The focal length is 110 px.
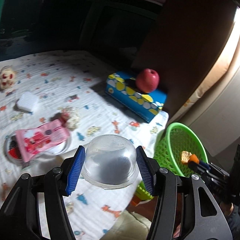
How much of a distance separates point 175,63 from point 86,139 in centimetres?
44.2

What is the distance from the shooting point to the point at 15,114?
230 mm

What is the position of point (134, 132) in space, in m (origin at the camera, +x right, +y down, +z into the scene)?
(0.045, 0.041, 0.364)

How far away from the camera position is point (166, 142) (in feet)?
1.062

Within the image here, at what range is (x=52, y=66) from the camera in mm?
441

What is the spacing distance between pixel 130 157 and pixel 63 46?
2.566 feet

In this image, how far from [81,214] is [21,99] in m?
0.346

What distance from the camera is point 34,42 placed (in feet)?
1.227

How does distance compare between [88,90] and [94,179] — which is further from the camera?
[88,90]

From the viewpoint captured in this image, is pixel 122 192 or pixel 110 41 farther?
pixel 110 41

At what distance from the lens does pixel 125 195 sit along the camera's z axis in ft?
0.742

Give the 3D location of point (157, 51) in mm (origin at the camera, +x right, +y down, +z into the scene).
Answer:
(165, -289, 405)

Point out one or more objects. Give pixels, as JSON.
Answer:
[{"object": "clear plastic cup", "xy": [110, 162]}]

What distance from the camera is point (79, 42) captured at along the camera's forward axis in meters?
0.641

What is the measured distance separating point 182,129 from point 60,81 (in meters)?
0.545

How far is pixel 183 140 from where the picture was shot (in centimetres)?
46.3

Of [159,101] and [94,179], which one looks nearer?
[94,179]

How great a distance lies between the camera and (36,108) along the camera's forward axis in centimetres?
27.9
